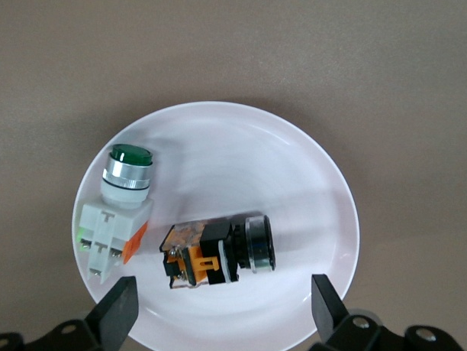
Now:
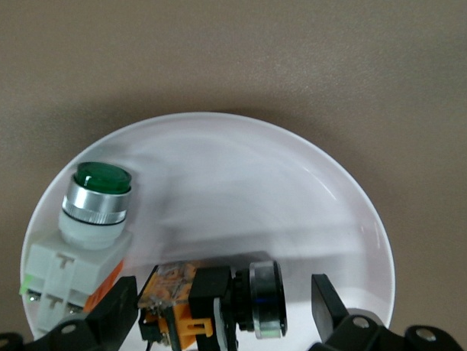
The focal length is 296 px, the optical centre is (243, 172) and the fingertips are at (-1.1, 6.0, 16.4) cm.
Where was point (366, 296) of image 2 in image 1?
[337, 247]
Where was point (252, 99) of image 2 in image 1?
[243, 90]
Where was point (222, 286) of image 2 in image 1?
[225, 232]
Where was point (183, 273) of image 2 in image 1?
[194, 228]
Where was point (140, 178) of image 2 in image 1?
[159, 156]
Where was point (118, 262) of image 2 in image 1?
[145, 221]
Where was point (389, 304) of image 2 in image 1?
[355, 252]
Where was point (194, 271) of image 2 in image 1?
[203, 226]
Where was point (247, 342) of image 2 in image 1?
[246, 277]
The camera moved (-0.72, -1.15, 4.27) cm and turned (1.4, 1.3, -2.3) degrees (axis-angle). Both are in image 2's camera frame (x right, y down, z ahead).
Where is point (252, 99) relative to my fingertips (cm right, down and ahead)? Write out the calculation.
In image 1: (243, 90)
Lens distortion: small
Without the rotation = (243, 90) rotated by (-1.4, -1.3, 2.3) degrees = (239, 98)
Parallax in x = 239 − 252 = -13 px
Pixels from centre = 239 − 243 = -4 px
Depth = (focal length × move right − pixels from centre × move ahead) / parallax = (296 × (-0.72) − (-4) × 4.27) / (-13) = (-213.12 − (-17.08)) / (-13) = -196.04 / (-13) = 15.1 cm
Right of the camera = (x − centre x) × depth / focal length = (252 − 243) × 15.1 / 296 = 0.5 cm
Down from the camera = (y − centre y) × depth / focal length = (99 − 172) × 15.1 / 296 = -3.7 cm
Offset = (right, down, depth) − fingertips = (0.5, -3.7, 15.1) − (-1.1, 6.0, 16.4) = (1.6, -9.7, -1.3) cm
Between the fingers? no
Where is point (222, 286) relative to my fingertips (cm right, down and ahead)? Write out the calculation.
In image 1: (225, 232)
Lens distortion: small
Without the rotation = (225, 232) rotated by (-1.4, -1.3, 2.3) degrees = (216, 239)
Parallax in y = 239 − 286 = -47 px
Pixels from centre = 239 − 172 = 67 px
Depth = (focal length × move down − pixels from centre × move ahead) / parallax = (296 × (-1.15) − 67 × 4.27) / (-47) = (-340.4 − 286.09) / (-47) = -626.49 / (-47) = 13.3 cm
Right of the camera = (x − centre x) × depth / focal length = (222 − 243) × 13.3 / 296 = -0.9 cm
Down from the camera = (y − centre y) × depth / focal length = (286 − 172) × 13.3 / 296 = 5.1 cm
Offset = (right, down, depth) − fingertips = (-0.9, 5.1, 13.3) − (-1.1, 6.0, 16.4) = (0.2, -0.9, -3.1) cm
Between the fingers? maybe
